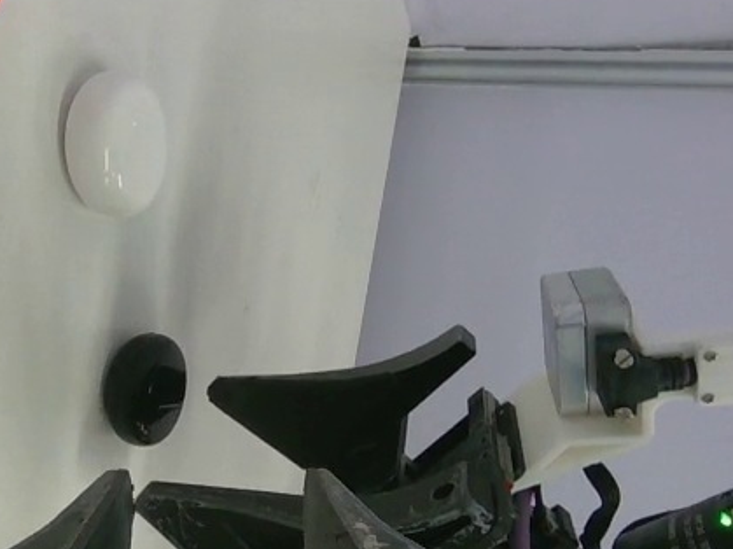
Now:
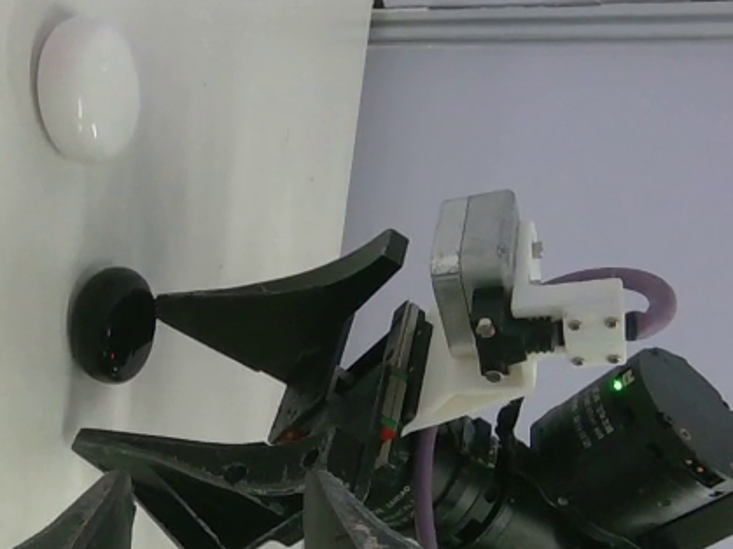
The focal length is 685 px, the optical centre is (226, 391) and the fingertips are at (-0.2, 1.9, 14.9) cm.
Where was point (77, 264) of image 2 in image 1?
[105, 324]
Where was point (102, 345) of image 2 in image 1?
[131, 408]
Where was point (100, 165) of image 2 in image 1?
[127, 218]
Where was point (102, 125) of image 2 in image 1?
[129, 177]
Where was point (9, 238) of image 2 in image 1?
[34, 298]
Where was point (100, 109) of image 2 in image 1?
[128, 162]
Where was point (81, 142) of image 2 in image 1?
[107, 195]
